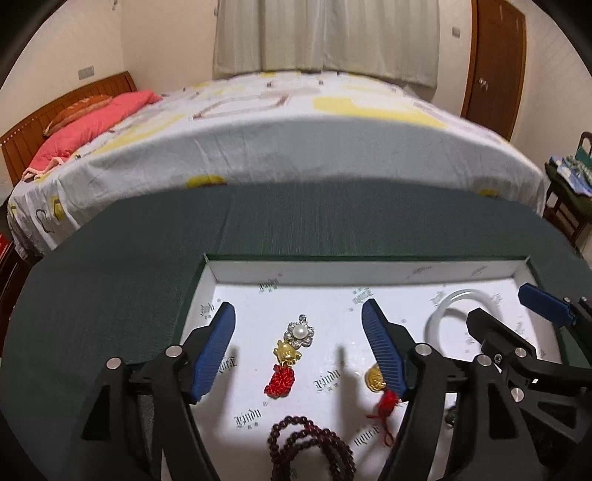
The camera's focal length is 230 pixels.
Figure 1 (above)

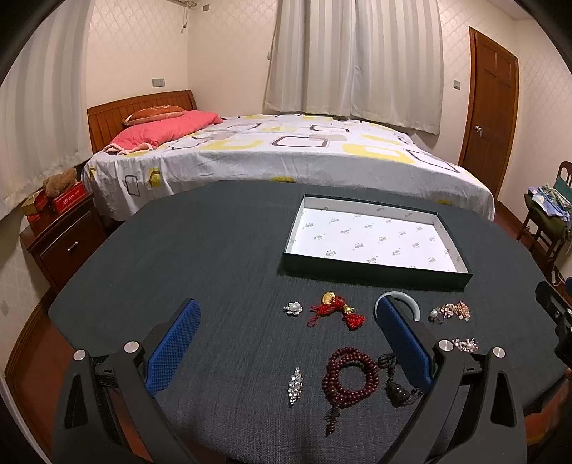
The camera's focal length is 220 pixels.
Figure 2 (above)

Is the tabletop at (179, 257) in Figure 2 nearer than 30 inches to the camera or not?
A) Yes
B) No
A
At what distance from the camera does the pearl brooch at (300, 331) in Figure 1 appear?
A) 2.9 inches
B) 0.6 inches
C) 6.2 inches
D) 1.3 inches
C
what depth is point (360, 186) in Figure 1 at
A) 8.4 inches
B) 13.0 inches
B
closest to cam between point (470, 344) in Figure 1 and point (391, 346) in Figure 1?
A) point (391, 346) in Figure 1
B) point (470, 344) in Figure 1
A
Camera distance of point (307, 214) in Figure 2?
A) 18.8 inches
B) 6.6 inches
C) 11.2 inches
A
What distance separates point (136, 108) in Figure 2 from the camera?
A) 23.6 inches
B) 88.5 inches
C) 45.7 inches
C
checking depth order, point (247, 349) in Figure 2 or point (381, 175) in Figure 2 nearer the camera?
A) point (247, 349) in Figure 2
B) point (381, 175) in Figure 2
A
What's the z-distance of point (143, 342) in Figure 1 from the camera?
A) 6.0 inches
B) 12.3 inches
A
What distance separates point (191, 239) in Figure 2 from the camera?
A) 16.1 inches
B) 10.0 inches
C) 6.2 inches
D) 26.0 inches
A
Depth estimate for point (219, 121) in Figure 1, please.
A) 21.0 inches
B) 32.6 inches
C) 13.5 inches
C
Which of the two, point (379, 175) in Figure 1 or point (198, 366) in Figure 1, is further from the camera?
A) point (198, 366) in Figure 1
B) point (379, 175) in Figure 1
B
